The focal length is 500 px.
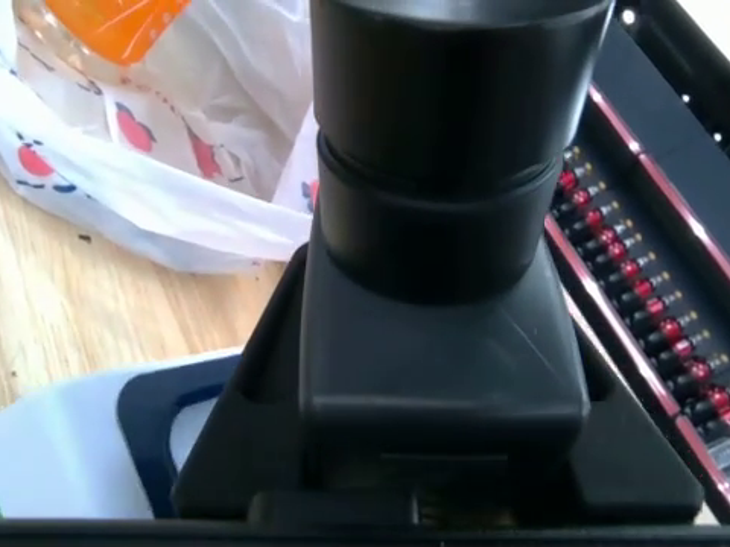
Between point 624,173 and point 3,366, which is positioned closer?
point 3,366

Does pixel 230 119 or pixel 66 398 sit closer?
pixel 66 398

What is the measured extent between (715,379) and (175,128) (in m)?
1.88

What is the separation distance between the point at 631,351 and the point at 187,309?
180.9cm

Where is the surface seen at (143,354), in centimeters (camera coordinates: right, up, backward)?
(-9.8, -3.6, -22.4)

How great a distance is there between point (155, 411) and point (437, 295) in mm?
92

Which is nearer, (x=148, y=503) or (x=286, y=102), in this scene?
(x=148, y=503)

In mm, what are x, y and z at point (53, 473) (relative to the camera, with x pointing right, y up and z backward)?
(-69, -45, -112)

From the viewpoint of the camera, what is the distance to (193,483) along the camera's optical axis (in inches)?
2.66

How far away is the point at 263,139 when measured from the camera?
1.508 ft

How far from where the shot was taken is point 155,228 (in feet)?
0.76

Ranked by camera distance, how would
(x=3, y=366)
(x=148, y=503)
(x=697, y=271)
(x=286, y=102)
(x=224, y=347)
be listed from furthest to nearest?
1. (x=697, y=271)
2. (x=286, y=102)
3. (x=224, y=347)
4. (x=3, y=366)
5. (x=148, y=503)

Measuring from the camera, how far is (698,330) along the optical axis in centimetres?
168.9

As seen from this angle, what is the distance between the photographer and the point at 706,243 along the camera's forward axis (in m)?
1.71

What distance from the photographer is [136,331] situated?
0.23m

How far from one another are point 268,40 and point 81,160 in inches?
10.13

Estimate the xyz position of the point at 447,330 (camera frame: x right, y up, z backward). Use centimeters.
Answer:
(1.2, -0.8, -7.3)

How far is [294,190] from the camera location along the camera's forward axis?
357 mm

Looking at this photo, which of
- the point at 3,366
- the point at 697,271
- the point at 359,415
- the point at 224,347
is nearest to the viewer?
the point at 359,415

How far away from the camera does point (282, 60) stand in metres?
0.43

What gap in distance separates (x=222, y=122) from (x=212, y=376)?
342 millimetres

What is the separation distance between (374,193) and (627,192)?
6.835 ft

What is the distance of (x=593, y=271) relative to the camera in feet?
6.05
